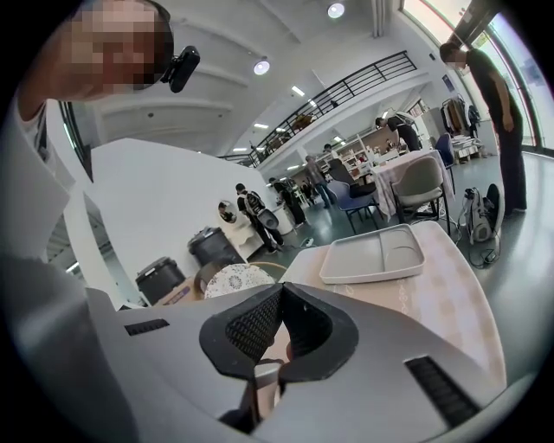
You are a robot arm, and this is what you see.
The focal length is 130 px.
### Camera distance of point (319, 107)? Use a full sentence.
The distance between the camera and point (319, 107) comes out to 3.71 m.

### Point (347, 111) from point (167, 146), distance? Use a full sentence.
Point (167, 146) lies at a distance from point (347, 111) of about 4.93 m.

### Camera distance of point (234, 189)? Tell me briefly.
The camera is separated from point (234, 189) by 3.11 m.

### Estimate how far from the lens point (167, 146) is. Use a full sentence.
The distance between the camera and point (167, 146) comes out to 2.02 m.

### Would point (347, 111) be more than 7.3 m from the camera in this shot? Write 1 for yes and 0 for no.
0

